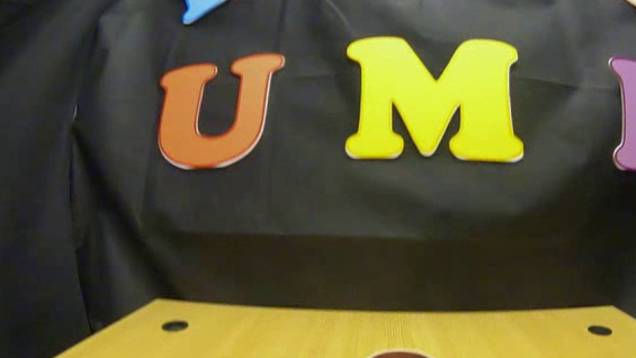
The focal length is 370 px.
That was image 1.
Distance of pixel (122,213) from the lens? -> 72.2cm.
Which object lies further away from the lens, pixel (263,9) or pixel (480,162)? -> Pixel (263,9).
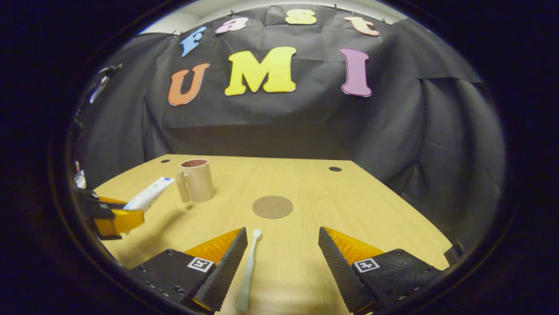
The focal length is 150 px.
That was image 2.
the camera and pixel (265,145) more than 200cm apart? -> No.
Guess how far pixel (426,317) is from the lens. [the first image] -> 58.1cm.
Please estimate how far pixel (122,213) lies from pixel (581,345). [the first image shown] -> 93.8cm.
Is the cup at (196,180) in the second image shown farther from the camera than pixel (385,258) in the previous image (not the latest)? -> No.
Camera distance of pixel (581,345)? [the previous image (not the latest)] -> 39.2cm.
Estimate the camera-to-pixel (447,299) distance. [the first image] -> 60.3cm.
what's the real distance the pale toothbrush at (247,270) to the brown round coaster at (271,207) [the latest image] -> 19.5cm.
